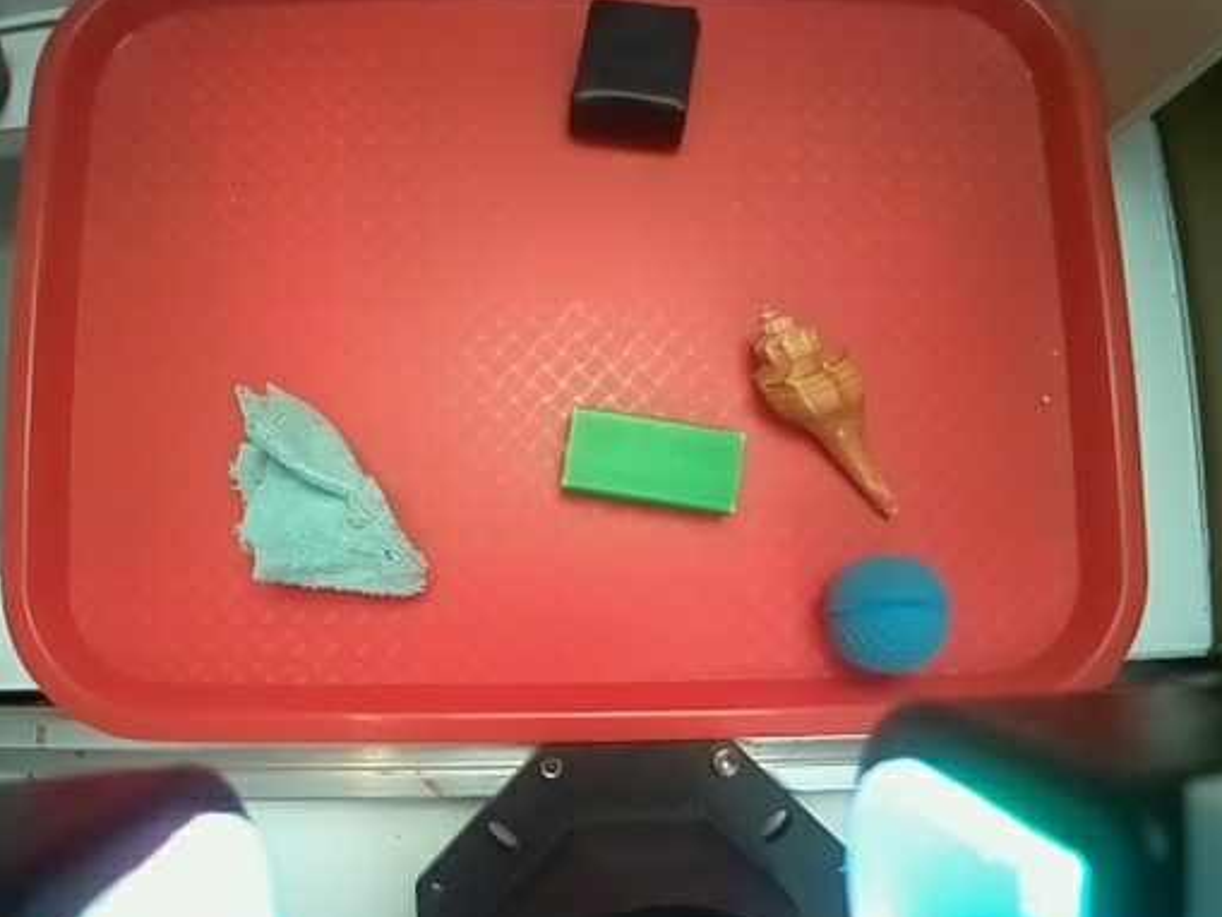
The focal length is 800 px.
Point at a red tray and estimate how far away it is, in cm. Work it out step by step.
Position in the image: (87, 241)
Endpoints: (13, 346), (1127, 346)
Span in pixels = 1127 - 13 = 1114 px
Physical span ~ 41.0 cm
Depth = focal length * physical span / span in pixels = 800 * 41.0 / 1114 = 29.4 cm
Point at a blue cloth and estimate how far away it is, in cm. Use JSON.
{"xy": [327, 500], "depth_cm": 26.0}
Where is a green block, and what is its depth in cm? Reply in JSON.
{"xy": [654, 462], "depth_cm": 27.2}
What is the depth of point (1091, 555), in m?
0.287
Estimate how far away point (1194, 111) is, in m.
0.292
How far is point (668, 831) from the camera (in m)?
0.250
